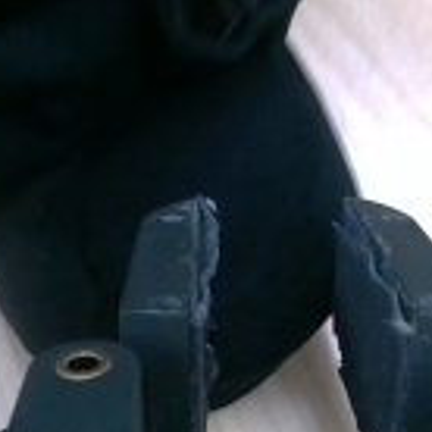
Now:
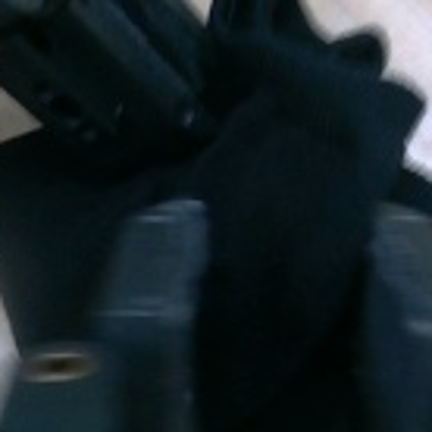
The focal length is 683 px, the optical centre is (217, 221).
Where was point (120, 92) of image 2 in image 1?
moved
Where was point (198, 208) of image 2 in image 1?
moved
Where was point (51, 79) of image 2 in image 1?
moved
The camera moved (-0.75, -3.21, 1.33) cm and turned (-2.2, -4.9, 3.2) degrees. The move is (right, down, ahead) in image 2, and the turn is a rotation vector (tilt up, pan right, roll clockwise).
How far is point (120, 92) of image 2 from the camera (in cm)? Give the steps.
Match in image 1: it moved, so can't triangulate
Depth ≈ 10.0 cm
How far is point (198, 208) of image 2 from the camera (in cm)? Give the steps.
Match in image 1: it moved, so can't triangulate
Depth ≈ 10.1 cm
